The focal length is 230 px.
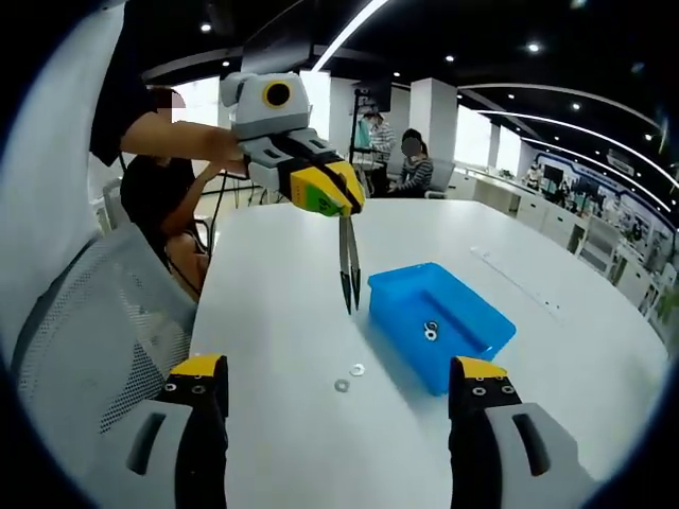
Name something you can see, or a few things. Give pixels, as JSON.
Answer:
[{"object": "tweezers", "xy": [350, 266]}]

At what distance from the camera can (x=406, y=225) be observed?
0.596m

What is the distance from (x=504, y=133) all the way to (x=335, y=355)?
6985mm

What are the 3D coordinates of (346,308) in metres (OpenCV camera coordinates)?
(0.008, 0.067, 0.301)

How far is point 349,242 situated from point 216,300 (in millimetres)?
242

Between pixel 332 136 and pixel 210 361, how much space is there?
180.75 inches

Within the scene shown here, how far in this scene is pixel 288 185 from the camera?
0.503 feet

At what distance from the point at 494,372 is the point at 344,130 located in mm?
4661

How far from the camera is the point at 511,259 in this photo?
45.5 cm

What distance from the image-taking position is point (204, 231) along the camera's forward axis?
1008 mm

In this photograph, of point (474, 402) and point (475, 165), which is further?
point (475, 165)

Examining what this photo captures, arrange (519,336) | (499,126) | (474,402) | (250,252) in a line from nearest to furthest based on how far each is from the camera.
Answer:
(474,402)
(519,336)
(250,252)
(499,126)

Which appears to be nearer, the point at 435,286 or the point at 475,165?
the point at 435,286

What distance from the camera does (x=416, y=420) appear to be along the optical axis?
160 millimetres

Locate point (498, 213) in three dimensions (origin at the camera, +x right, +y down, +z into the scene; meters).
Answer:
(0.752, -0.217, 0.865)

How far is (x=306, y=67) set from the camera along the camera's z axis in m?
3.094

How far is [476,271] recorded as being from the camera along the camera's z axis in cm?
39.8

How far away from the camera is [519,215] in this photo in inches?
76.00
